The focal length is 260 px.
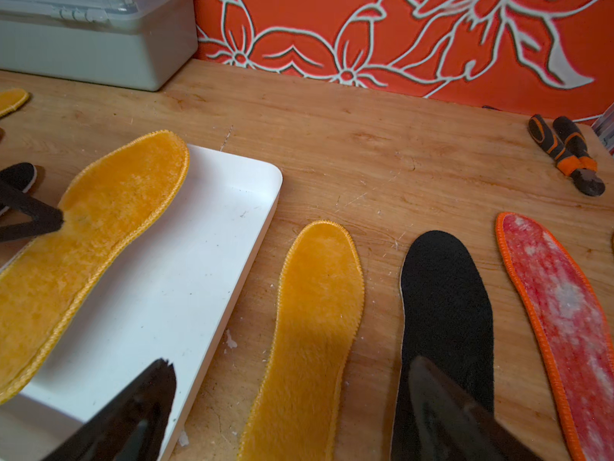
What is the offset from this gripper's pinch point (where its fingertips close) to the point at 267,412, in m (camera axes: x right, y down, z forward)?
(-0.024, 0.076, 0.094)

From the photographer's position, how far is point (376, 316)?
0.245 m

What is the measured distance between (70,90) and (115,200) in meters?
0.377

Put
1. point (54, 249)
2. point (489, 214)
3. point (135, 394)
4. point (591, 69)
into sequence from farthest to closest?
1. point (591, 69)
2. point (489, 214)
3. point (54, 249)
4. point (135, 394)

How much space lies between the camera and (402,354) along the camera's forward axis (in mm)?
220

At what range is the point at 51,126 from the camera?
36.7 centimetres

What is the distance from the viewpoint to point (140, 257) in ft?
0.819

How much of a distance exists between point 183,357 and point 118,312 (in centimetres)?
7.3

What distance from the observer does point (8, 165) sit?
0.313m

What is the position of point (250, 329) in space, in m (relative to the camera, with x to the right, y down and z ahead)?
(-0.051, 0.081, 0.225)

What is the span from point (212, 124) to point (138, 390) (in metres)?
0.399

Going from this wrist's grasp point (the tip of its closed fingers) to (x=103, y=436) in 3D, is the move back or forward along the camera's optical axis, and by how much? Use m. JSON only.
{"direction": "back", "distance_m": 0.036}

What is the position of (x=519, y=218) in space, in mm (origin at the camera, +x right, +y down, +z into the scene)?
(244, -13, 317)

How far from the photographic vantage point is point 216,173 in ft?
1.040

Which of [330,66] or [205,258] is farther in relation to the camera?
[330,66]

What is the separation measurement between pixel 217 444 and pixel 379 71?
582 mm

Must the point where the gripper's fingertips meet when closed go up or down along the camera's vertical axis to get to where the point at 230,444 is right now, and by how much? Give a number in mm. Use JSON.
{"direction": "down", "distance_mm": 91}

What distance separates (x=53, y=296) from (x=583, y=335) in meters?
0.436

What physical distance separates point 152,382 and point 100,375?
16.8 centimetres

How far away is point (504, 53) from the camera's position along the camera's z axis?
18.34 inches

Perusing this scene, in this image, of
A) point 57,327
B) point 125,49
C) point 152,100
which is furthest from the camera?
point 152,100

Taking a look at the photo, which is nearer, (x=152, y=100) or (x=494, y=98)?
(x=152, y=100)

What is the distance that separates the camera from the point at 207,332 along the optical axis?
0.217 meters

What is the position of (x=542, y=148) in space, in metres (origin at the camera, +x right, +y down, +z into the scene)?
(0.360, -0.117, 0.421)

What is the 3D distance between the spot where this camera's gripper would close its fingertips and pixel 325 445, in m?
0.129

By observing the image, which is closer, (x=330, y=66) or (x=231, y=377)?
(x=231, y=377)

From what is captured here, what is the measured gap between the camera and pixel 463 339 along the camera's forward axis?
23.1 cm
